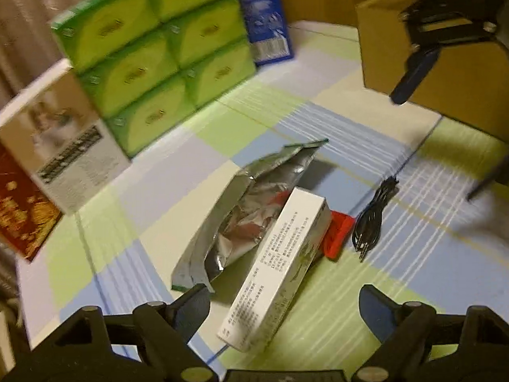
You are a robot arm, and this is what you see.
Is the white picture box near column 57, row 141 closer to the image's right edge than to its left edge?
no
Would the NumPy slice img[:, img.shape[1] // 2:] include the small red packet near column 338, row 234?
yes
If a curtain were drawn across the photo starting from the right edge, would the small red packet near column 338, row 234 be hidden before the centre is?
yes
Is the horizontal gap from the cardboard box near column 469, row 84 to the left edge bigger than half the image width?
yes
